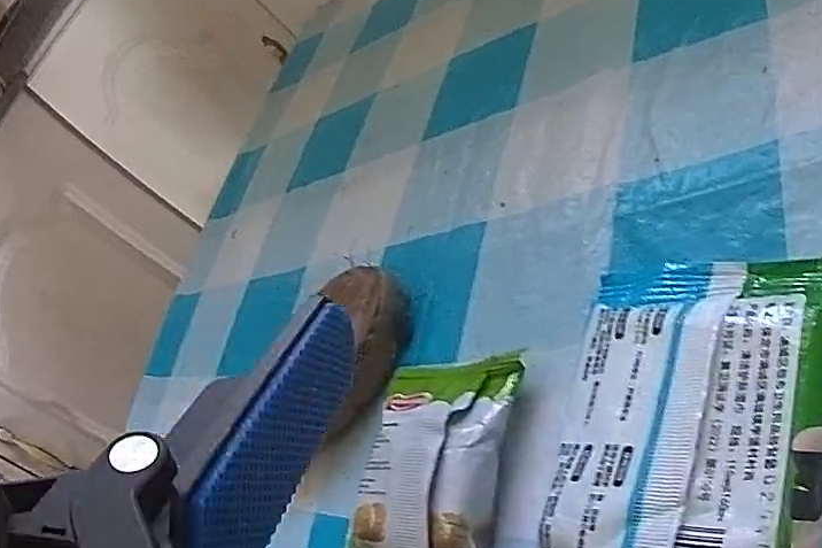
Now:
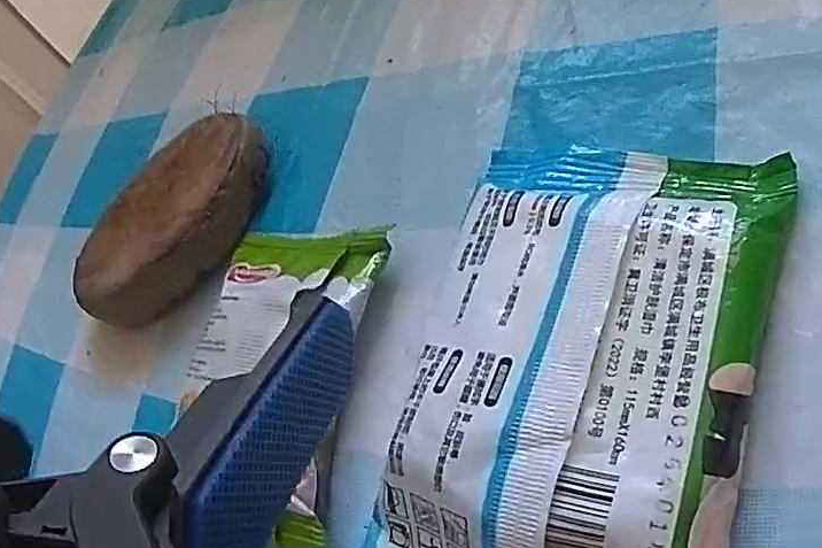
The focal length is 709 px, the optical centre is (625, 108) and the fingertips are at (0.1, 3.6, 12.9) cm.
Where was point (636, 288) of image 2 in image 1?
[728, 376]
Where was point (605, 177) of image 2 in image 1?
[696, 287]
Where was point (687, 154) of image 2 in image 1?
[763, 257]
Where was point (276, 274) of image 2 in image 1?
[428, 400]
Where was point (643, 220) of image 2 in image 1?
[729, 319]
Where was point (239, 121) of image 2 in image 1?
[376, 272]
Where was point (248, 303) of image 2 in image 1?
[407, 427]
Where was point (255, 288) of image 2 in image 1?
[411, 414]
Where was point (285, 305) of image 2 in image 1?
[436, 423]
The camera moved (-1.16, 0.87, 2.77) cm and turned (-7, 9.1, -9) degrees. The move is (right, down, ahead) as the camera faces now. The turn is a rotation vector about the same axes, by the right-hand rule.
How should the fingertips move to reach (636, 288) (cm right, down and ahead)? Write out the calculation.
Match in image 1: (728, 376)
Lens distortion: large, but it has little effect on this depth
Without the rotation = (728, 376) rotated by (7, -9.1, 9) degrees = (579, 283)
Parallax in x = 579 - 636 = -57 px
Pixels from centre = 579 - 625 = -46 px
Depth = (focal length * move right - pixels from centre * move ahead) / parallax = (709 * (-1.16) - (-46) * 2.77) / (-57) = (-822.44 - (-127.42)) / (-57) = -695.02 / (-57) = 12.2 cm
Right of the camera = (x - centre x) * depth / focal length = (636 - 625) * 12.2 / 709 = 0.2 cm
Down from the camera = (y - centre y) * depth / focal length = (288 - 108) * 12.2 / 709 = 3.1 cm
From the fingertips = (right, down, depth) - fingertips = (0.2, 3.1, 12.2) - (0.1, 3.6, 12.9) = (0.1, -0.5, -0.7) cm
Between the fingers? yes
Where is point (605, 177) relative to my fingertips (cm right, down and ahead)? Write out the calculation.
Match in image 1: (696, 287)
Lens distortion: small
Without the rotation = (696, 287) rotated by (7, -9.1, 9) degrees = (562, 197)
Parallax in x = 562 - 605 = -43 px
Pixels from centre = 562 - 625 = -63 px
Depth = (focal length * move right - pixels from centre * move ahead) / parallax = (709 * (-1.16) - (-63) * 2.77) / (-43) = (-822.44 - (-174.51)) / (-43) = -647.93 / (-43) = 15.1 cm
Right of the camera = (x - centre x) * depth / focal length = (605 - 625) * 15.1 / 709 = -0.4 cm
Down from the camera = (y - centre y) * depth / focal length = (177 - 108) * 15.1 / 709 = 1.5 cm
From the fingertips = (right, down, depth) - fingertips = (-0.4, 1.5, 15.1) - (0.1, 3.6, 12.9) = (-0.5, -2.1, 2.2) cm
Between the fingers? no
